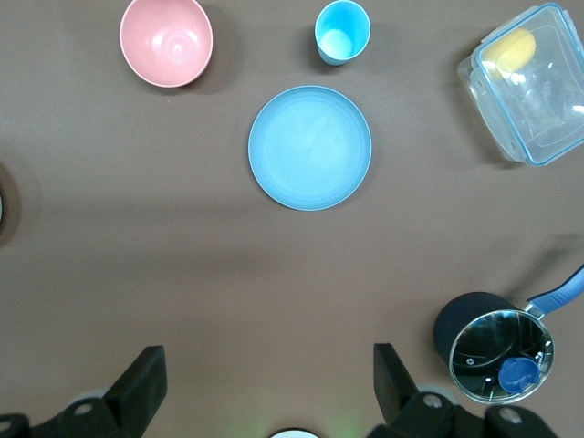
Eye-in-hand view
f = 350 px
<question>Would you mind estimating how wide the blue plate is? No need to be exact.</question>
<answer>20 centimeters</answer>
<question>How far is the blue plate from where the picture was taken? No need to be exact.</question>
<answer>59 centimeters</answer>
